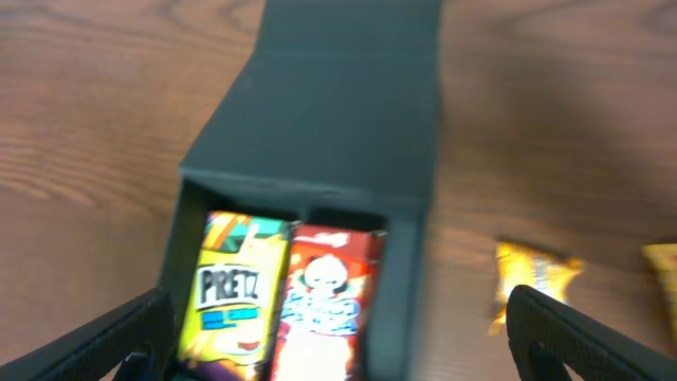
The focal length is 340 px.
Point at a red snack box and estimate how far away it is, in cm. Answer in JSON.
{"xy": [332, 259], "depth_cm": 27.1}
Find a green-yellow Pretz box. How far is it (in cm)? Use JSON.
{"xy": [226, 334], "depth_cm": 28.6}
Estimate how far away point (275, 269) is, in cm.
29.3
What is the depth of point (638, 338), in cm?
27.1
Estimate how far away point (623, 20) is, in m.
0.332
